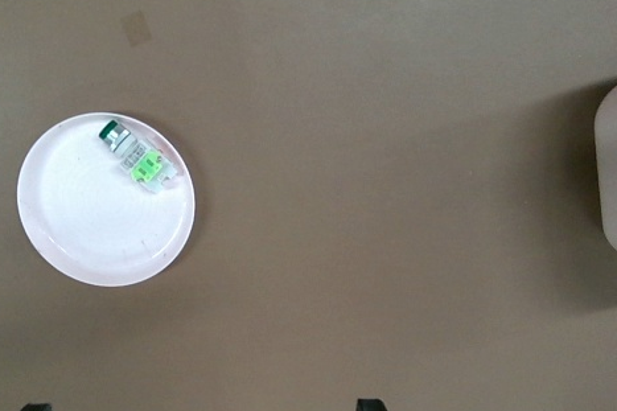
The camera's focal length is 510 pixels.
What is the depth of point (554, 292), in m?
0.582
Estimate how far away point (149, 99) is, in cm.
52.9
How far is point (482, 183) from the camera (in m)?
0.552
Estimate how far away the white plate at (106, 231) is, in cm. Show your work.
Actual size ≈ 18.5 cm
Opposite edges: (17, 199), (193, 199)
Size in pixels = 193 − 17 = 176 px
Depth = focal length × actual size ÷ size in pixels = 510 × 18.5 ÷ 176 = 53.6 cm
